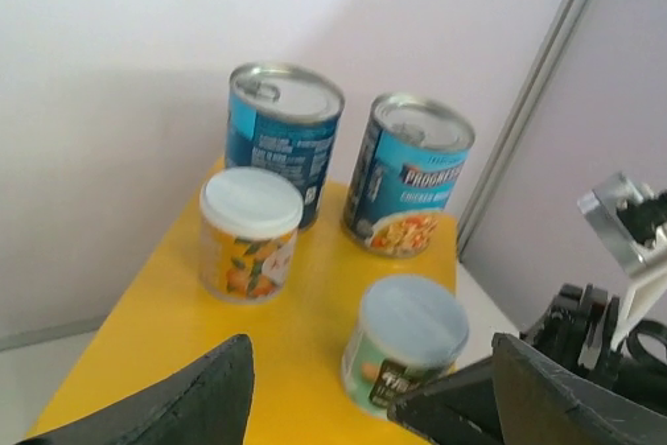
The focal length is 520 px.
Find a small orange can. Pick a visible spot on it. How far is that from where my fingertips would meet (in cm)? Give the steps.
Where the fingertips would meet: at (371, 349), depth: about 14.9 cm
Small orange can: at (250, 207), depth: about 33.0 cm
Forward = object depth - fingertip depth = 33.0 - 14.9 = 18.1 cm
Right of the fingertips: about -8.1 cm
Down from the fingertips: about -6.8 cm
Straight-line distance = sqrt(forward^2 + right^2 + down^2) = sqrt(18.1^2 + (-8.1)^2 + (-6.8)^2) = 21.0 cm
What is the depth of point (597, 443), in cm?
7.9
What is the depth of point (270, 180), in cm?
35.7
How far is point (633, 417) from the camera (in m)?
0.086
